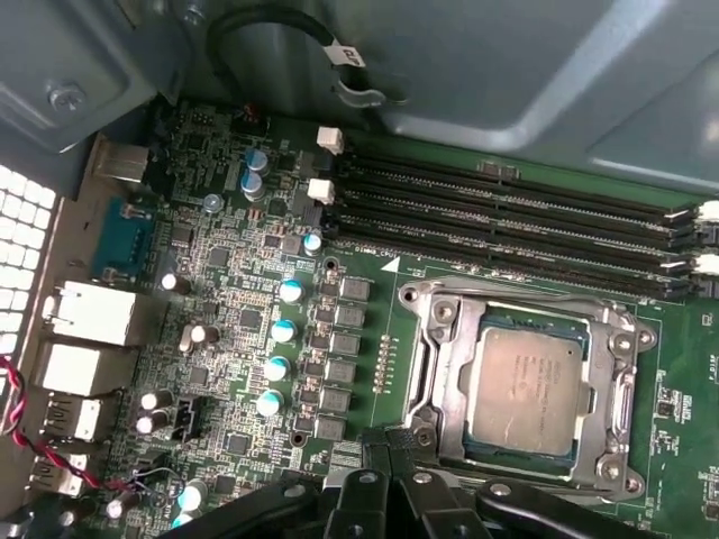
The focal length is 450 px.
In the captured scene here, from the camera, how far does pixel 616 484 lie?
0.529 ft

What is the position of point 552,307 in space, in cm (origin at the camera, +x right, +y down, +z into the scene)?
(7.5, 1.2, 17.2)

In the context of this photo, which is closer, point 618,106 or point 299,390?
point 618,106

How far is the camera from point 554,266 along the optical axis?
17.5 cm

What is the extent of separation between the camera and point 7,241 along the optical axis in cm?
12.0

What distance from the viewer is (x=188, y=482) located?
16.1 cm

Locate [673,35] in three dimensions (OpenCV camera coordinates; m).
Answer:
(0.077, -0.059, 0.108)

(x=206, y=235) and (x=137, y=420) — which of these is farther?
(x=206, y=235)

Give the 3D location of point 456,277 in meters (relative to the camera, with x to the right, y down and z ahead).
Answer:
(0.038, 0.001, 0.173)

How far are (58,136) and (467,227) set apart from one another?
0.14m

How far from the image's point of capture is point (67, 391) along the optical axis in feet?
0.45

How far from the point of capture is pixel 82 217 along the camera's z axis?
14.7 cm

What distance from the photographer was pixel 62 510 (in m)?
0.15

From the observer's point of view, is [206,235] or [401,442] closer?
[401,442]

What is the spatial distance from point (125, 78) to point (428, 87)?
0.10 metres

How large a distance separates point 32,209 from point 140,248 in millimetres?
44

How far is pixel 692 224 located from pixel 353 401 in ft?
0.48

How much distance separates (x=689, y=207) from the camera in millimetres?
172

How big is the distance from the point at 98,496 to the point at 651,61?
0.22 meters

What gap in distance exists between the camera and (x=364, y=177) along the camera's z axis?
17.4 cm

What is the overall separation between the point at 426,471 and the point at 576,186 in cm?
13.0
